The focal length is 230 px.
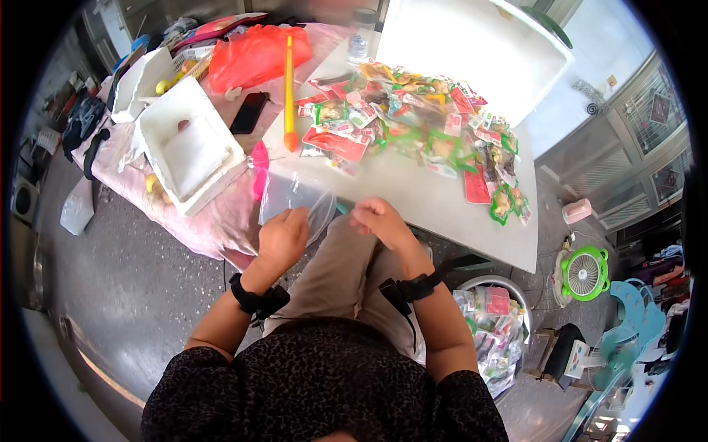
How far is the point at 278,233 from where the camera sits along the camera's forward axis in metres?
0.32

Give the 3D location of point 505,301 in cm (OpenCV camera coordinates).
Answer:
(61.5, 33.1, 73.7)

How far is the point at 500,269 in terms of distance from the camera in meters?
1.00

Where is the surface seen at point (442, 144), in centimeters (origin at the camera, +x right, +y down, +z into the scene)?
(21.1, -18.7, 50.0)

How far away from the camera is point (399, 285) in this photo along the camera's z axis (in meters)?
0.36

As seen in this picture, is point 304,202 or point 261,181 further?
point 261,181

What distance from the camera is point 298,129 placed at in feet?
1.60

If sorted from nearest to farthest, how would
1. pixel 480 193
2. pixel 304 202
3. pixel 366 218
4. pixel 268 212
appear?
pixel 366 218, pixel 304 202, pixel 268 212, pixel 480 193

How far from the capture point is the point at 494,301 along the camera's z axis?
72.5 centimetres

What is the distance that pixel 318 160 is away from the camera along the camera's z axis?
18.70 inches

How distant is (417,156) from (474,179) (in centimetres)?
17.1

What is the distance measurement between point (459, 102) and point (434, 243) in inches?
24.88

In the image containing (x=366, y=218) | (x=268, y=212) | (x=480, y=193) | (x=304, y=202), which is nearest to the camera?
(x=366, y=218)

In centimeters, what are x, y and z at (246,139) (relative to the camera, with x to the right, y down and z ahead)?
(-29.1, -21.8, 52.5)

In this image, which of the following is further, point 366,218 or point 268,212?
point 268,212

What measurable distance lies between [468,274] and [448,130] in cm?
71.3

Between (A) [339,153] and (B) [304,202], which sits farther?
(A) [339,153]

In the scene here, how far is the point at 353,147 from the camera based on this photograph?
473mm

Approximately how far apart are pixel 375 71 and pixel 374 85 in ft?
0.22

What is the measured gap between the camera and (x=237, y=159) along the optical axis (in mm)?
456

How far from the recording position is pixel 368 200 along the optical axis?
38.7cm

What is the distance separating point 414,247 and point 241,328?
31.3cm

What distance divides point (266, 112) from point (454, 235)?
24.03 inches
